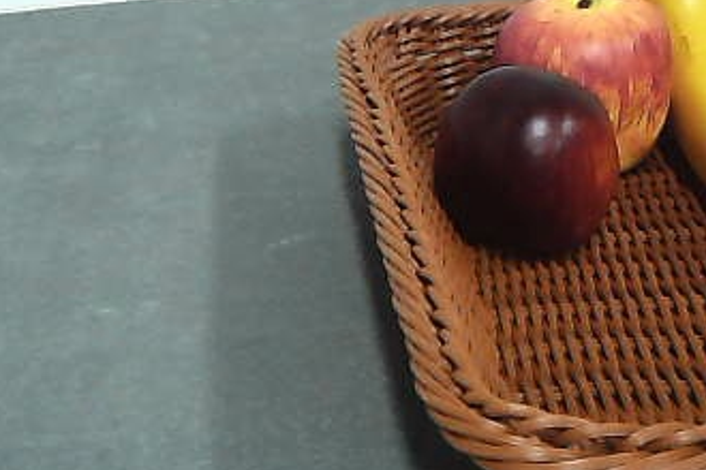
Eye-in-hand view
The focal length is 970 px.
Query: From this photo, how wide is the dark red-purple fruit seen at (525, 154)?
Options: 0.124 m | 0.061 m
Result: 0.061 m
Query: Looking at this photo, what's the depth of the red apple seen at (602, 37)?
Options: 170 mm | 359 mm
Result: 359 mm
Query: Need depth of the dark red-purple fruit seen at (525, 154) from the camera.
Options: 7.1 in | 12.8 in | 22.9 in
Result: 12.8 in
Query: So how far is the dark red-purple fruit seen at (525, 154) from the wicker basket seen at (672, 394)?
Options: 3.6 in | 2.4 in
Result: 3.6 in
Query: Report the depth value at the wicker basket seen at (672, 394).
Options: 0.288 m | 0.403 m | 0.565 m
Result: 0.288 m
